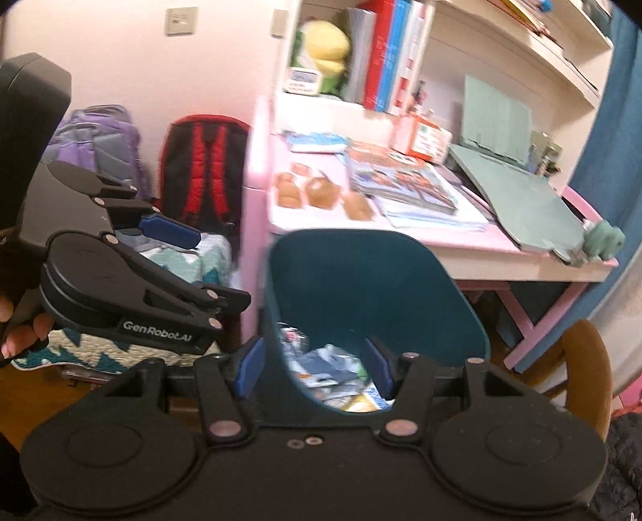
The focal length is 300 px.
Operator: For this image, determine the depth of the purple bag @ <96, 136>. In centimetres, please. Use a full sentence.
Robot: In this image, the depth of the purple bag @ <96, 136> is roughly 54 centimetres.
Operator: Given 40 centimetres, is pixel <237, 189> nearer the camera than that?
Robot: No
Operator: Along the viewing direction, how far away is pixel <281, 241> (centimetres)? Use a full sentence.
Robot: The z-distance from the camera to pixel <281, 241> is 34 centimetres.
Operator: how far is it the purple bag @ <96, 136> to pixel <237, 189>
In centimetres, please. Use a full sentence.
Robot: The vector from the purple bag @ <96, 136> to pixel <237, 189> has a length of 44 centimetres.
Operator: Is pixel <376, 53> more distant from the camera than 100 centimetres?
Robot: No
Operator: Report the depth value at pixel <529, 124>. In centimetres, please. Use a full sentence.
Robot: The distance between the lens and pixel <529, 124> is 73 centimetres.
